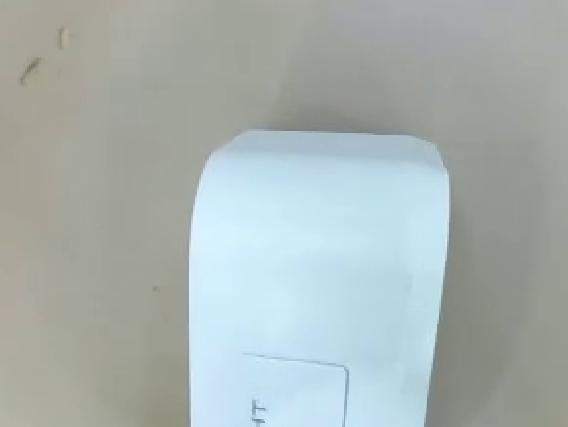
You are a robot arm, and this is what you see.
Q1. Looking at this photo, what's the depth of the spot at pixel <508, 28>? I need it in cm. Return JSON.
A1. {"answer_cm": 18.1}

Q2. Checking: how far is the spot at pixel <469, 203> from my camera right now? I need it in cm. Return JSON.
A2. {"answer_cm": 19.4}

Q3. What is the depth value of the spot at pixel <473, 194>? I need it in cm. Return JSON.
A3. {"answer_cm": 19.4}

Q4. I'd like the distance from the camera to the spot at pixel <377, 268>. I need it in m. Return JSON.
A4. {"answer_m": 0.126}

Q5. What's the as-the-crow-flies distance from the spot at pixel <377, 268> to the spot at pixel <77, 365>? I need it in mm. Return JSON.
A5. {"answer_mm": 132}

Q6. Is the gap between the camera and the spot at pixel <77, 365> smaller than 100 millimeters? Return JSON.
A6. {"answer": false}

